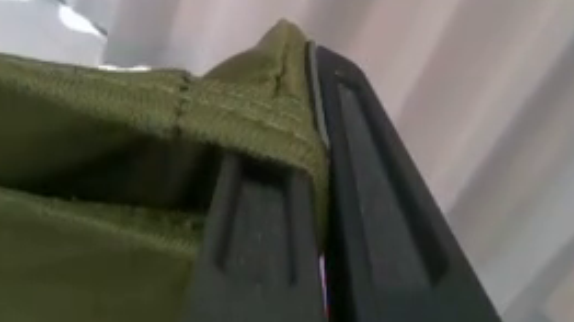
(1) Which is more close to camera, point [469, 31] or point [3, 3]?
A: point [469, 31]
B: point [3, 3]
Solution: A: point [469, 31]
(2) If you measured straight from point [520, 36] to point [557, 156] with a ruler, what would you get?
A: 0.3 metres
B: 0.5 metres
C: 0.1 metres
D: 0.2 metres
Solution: D: 0.2 metres
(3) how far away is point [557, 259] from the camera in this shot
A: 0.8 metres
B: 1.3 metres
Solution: B: 1.3 metres
